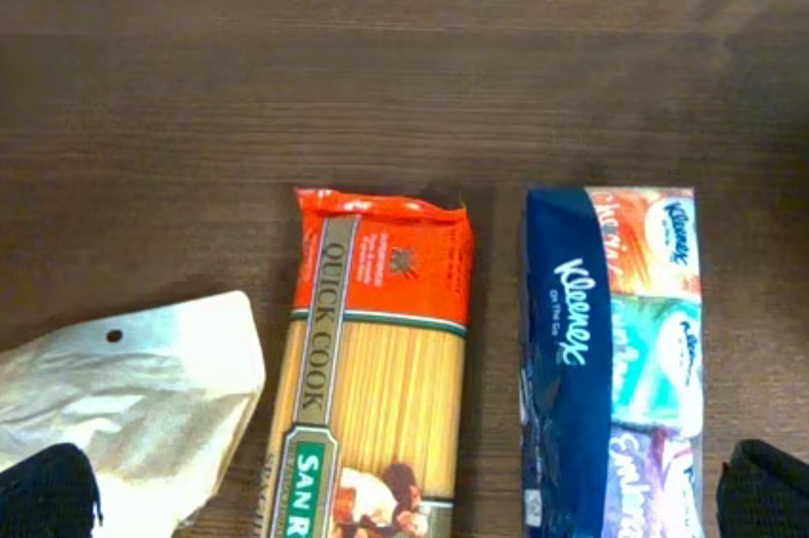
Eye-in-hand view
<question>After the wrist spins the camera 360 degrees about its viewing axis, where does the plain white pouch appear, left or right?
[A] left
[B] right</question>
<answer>A</answer>
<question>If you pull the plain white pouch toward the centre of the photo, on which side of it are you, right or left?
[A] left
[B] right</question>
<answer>B</answer>
